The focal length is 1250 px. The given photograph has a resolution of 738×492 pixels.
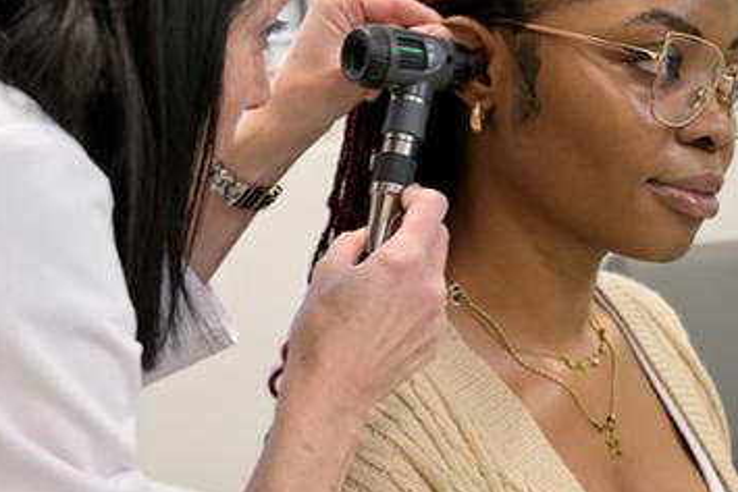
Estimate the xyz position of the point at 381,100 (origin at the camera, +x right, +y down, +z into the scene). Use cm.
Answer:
(1, -14, 116)

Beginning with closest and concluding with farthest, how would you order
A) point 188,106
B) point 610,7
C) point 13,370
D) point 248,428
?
point 13,370 < point 188,106 < point 610,7 < point 248,428

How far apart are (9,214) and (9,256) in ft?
0.07

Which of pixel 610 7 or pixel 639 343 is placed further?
pixel 639 343

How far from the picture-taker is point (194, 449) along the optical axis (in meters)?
1.81

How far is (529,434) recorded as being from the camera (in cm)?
105

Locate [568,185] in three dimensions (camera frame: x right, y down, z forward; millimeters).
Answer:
(169, -51, 1061)

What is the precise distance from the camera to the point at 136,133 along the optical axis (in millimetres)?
731

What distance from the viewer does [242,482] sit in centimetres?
185

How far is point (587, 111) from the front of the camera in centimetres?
103

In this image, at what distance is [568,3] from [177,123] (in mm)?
405

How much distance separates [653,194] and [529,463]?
0.25 meters

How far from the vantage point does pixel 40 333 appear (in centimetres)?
63

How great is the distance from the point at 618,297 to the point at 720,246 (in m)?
0.77

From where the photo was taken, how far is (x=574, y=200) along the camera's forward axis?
1.06m

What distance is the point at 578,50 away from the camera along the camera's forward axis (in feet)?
3.36

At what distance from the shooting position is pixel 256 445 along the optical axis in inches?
72.8

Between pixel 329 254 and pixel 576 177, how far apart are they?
0.83ft

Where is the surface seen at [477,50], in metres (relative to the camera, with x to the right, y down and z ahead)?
(0.09, -0.17, 1.06)

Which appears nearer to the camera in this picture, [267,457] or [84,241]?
[84,241]

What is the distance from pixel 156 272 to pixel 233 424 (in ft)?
3.40

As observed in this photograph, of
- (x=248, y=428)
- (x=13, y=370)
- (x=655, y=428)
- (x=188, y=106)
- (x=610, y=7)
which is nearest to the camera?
(x=13, y=370)

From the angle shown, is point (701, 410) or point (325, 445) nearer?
point (325, 445)
